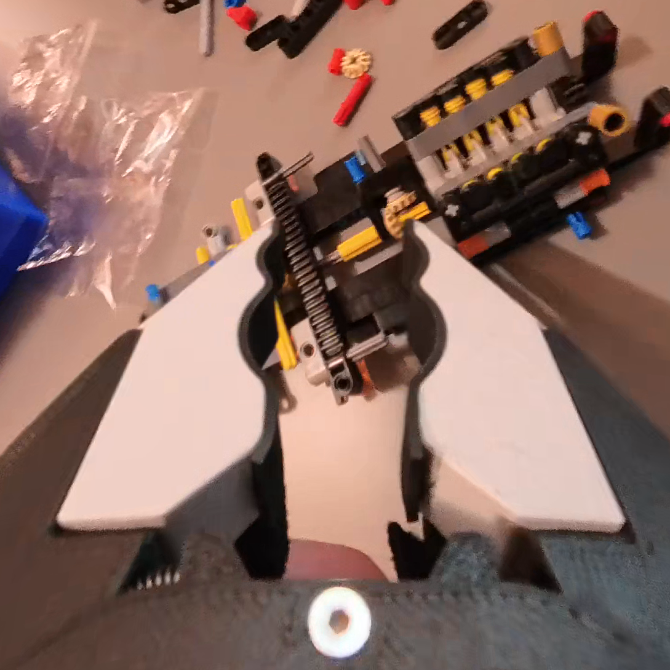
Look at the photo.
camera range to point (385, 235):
171 mm
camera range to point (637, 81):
155 mm
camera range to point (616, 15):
158 mm
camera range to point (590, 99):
161 mm
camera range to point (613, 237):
157 mm
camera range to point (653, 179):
152 mm
